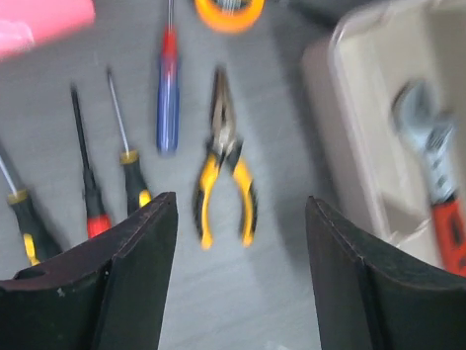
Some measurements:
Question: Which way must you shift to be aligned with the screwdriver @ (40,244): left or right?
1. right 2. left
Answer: 2.

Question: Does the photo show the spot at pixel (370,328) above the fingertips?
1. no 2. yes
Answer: 1.

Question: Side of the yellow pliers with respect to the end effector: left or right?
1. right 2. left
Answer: 2.

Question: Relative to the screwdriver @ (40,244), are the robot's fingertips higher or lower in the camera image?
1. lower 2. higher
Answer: 2.

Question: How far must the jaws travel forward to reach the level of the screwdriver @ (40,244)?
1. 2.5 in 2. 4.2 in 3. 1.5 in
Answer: 1.

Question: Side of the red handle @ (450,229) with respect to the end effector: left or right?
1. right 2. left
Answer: 1.

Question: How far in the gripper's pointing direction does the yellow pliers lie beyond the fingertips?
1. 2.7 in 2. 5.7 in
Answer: 2.

